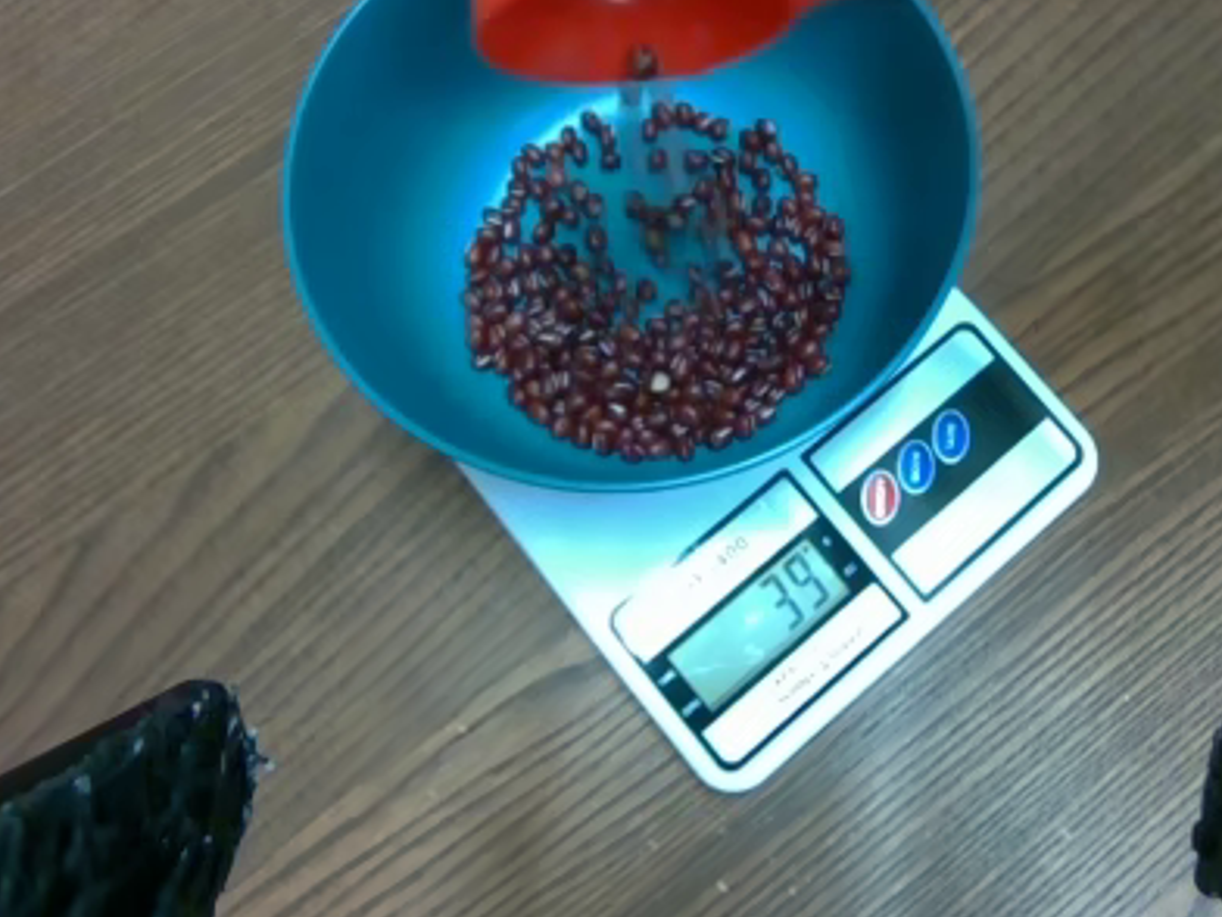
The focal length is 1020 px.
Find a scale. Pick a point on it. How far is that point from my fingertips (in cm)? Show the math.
Where the fingertips would meet: at (733, 741), depth ≈ 9.5 cm
Scale: at (989, 491), depth ≈ 30.2 cm
Forward = object depth − fingertip depth = 30.2 − 9.5 = 20.7 cm
Right of the fingertips ≈ 7.4 cm
Down from the fingertips ≈ -0.2 cm
Straight-line distance = √(forward² + right² + down²) = √(20.7² + 7.4² + (-0.2)²) = 22.0 cm
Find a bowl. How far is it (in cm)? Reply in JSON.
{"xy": [366, 163], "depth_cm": 27.0}
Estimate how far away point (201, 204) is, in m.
0.36
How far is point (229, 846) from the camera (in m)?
0.09
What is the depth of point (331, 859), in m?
0.29
